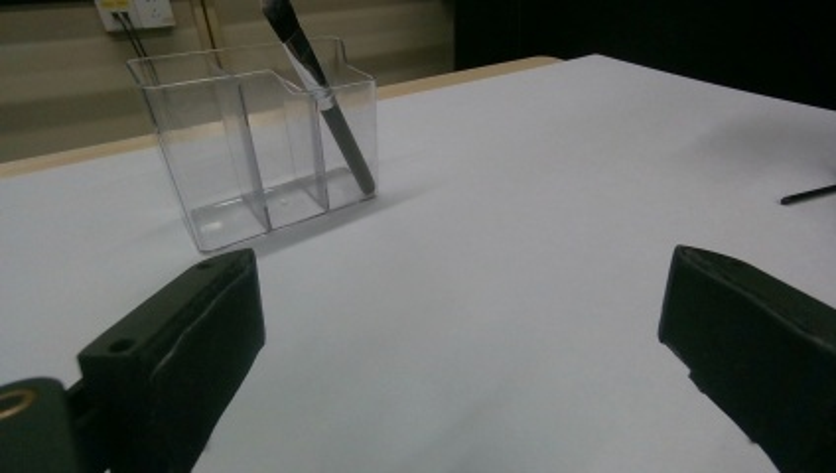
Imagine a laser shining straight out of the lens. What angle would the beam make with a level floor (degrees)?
36
